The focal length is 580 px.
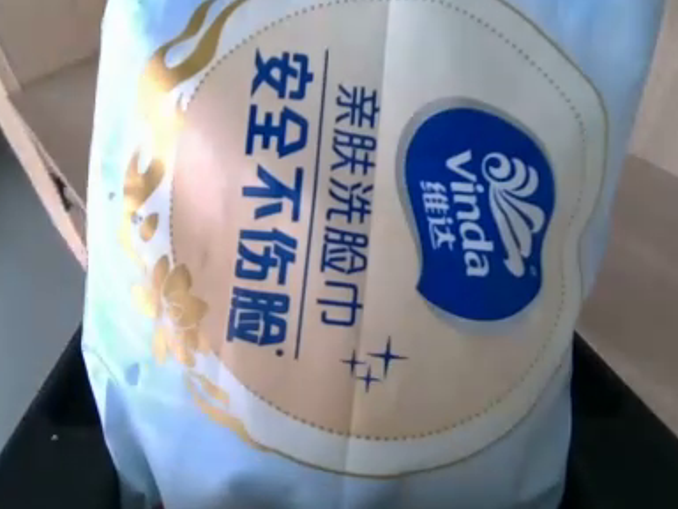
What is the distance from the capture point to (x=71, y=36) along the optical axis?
80.3cm

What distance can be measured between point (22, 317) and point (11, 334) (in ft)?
0.168

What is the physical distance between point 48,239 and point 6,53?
2.656 ft

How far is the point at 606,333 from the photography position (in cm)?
48.9

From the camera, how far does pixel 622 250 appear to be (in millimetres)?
545

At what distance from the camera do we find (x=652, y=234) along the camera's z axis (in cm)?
55.6

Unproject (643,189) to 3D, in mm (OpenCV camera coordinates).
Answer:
(267, -56, 556)

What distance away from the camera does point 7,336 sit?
1272 mm

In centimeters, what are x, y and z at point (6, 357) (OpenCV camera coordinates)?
(-77.2, 24.0, 123.6)

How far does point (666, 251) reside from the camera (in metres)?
0.541

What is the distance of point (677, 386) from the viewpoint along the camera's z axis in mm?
458

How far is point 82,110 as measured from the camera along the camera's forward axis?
2.428 ft

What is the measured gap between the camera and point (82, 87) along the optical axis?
776mm

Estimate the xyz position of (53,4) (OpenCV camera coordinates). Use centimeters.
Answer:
(-39.7, -35.0, 76.7)
